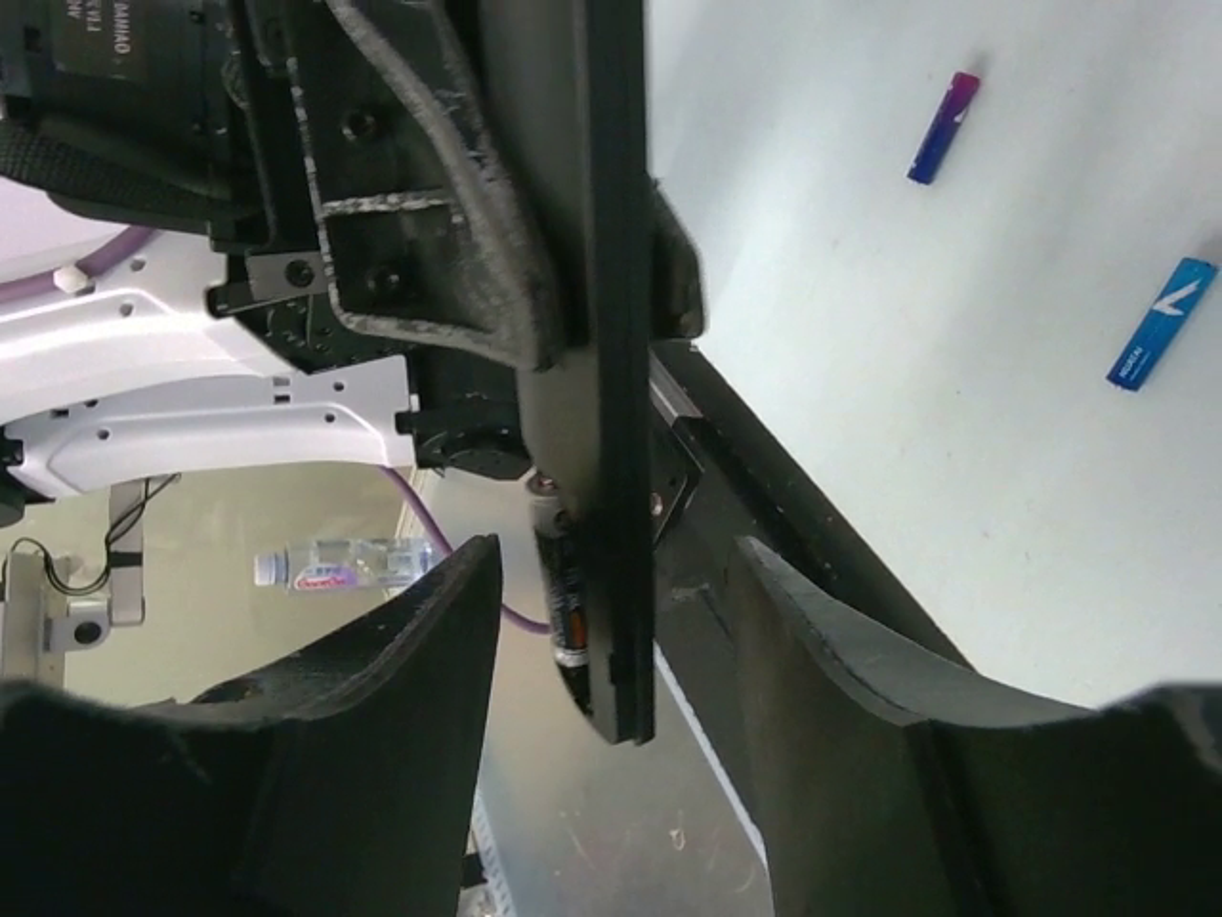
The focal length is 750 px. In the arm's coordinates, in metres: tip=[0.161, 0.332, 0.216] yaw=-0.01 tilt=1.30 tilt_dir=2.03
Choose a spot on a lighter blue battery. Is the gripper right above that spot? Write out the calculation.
Lighter blue battery: at (1194, 276)
Going straight down, the gripper lands at: (1117, 555)
Gap right in the image ≈ 0.035 m
Gap up in the image ≈ 0.084 m
Image right, in the arm's axes = (cos(yaw), sin(yaw)) = (cos(-0.01), sin(-0.01)) = (1.000, -0.010)
Image up, in the arm's axes = (-sin(yaw), cos(yaw)) = (0.010, 1.000)
Move = gap right × image right + gap up × image up = 0.035 × (1.000, -0.010) + 0.084 × (0.010, 1.000) = (0.036, 0.084) m
Target = tip + move = (0.161, 0.332) + (0.036, 0.084) = (0.197, 0.416) m
Distance to move = √(0.036² + 0.084²) = 0.091 m
Lined up (within 0.02 m)? 0.091 ≥ 0.02, so no
